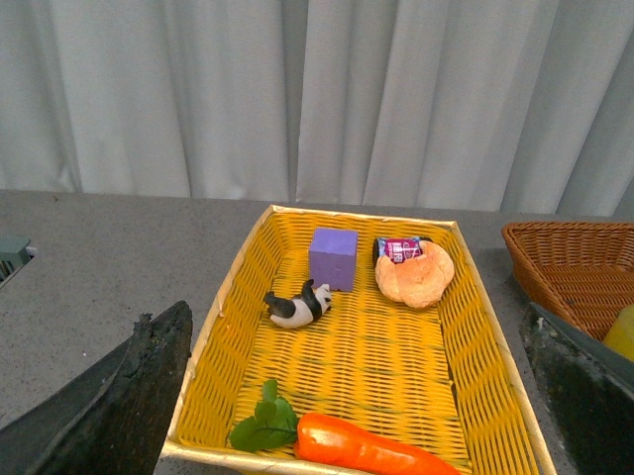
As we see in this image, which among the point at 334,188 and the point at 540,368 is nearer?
the point at 540,368

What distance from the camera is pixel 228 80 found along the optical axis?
631mm

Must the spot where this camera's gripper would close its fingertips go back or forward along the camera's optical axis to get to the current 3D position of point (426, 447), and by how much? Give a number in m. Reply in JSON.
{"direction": "forward", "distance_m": 0.239}

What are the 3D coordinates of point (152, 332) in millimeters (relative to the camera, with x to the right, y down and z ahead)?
(-35, 19, 83)

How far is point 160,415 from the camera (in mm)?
83

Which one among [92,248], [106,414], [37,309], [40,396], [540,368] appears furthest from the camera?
[92,248]

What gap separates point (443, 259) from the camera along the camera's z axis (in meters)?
0.48

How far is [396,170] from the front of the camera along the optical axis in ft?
2.28

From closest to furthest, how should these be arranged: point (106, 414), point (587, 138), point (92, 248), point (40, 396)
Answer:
point (106, 414), point (40, 396), point (92, 248), point (587, 138)

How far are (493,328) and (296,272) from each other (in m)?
0.26

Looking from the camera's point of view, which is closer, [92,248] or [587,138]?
[92,248]

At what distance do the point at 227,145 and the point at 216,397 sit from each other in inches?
18.77

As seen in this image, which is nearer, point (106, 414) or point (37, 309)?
point (106, 414)

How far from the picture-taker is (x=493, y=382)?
352 mm

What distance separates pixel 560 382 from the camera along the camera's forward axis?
0.08 metres

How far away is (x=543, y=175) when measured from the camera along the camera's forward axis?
0.72m

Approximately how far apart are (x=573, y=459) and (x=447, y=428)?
1.006ft

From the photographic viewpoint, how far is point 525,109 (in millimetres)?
649

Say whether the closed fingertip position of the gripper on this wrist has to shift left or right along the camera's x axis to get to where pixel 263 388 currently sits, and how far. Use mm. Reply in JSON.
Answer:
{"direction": "left", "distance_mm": 60}

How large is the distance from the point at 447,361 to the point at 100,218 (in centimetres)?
58.7

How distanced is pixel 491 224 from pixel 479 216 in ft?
0.10

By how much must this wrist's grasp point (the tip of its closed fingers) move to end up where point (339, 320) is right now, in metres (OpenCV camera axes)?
(0.017, 0.072, 0.369)

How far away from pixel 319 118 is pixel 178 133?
9.68 inches

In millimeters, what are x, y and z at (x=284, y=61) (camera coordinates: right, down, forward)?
(-50, -289, 625)

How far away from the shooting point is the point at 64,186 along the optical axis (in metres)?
0.74

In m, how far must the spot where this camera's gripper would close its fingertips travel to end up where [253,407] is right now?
0.30

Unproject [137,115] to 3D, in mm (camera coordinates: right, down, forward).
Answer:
(-300, -215, 656)
